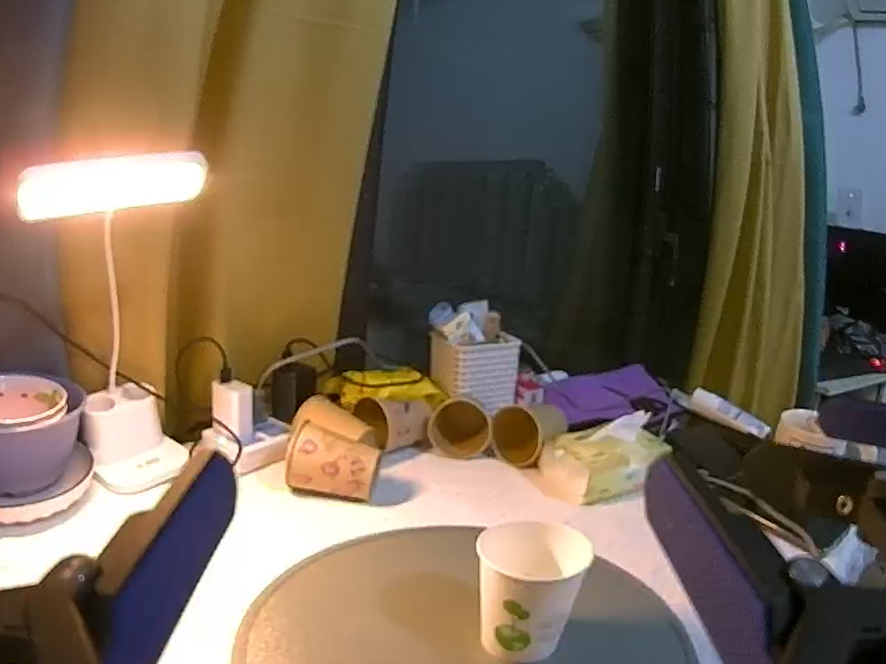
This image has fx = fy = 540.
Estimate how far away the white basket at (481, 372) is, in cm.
74.7
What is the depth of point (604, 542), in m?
0.456
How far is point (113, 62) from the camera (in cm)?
40.1
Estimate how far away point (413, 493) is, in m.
0.535
